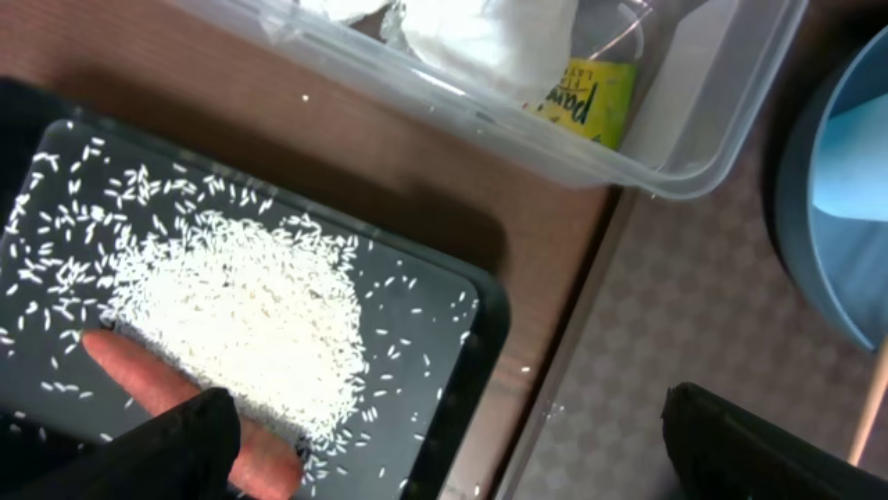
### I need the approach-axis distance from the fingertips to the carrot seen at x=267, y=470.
approx. 8.6 cm

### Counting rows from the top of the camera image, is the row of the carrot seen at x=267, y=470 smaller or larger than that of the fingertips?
larger

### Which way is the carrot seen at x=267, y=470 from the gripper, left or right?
left

